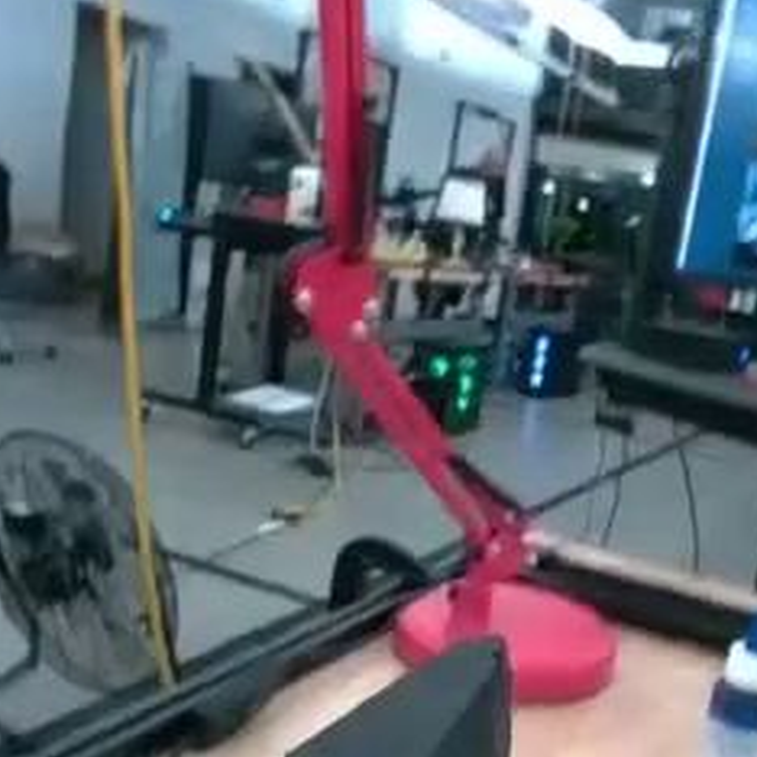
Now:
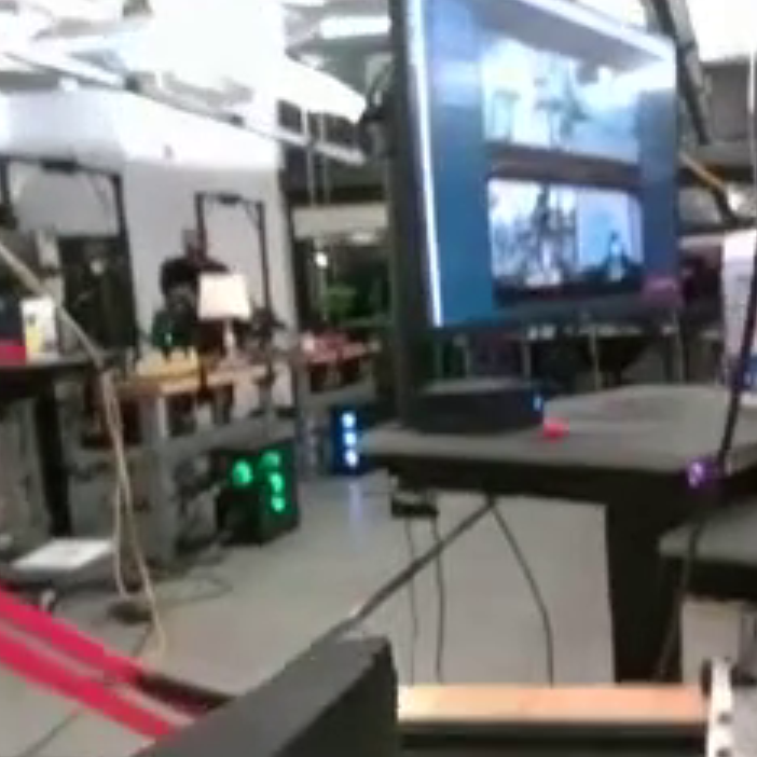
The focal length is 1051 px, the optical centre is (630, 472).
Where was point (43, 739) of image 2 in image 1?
[231, 547]
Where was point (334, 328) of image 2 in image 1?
[551, 255]
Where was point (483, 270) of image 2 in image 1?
[729, 231]
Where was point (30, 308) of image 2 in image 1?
[300, 174]
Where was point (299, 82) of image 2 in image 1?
[575, 15]
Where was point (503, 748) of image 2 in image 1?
[665, 605]
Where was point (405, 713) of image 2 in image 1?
[593, 562]
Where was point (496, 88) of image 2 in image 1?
out of view
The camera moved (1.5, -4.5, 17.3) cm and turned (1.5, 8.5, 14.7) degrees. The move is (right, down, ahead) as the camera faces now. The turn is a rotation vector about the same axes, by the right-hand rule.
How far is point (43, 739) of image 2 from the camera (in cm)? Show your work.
Match in image 1: (231, 547)
Lens distortion: small
Without the rotation = (231, 547) rotated by (-1.5, -8.5, -14.7) degrees = (80, 708)
Shift in x = 80 - 43 = 37 px
Pixels from centre = 80 - 630 = -550 px
Depth = (focal length × move right - pixels from centre × move ahead) / shift = (1051 × 1.5 - (-550) × 17.3) / 37 = (1576.5 - (-9515)) / 37 = 11091.5 / 37 = 299.8 cm
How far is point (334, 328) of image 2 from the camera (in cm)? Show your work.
Match in image 1: (551, 255)
Lens distortion: small
Without the rotation = (551, 255) rotated by (-1.5, -8.5, -14.7) degrees = (343, 326)
Shift in x = 343 - 334 = 9 px, too small to triangulate
Depth ≈ 579.8 cm
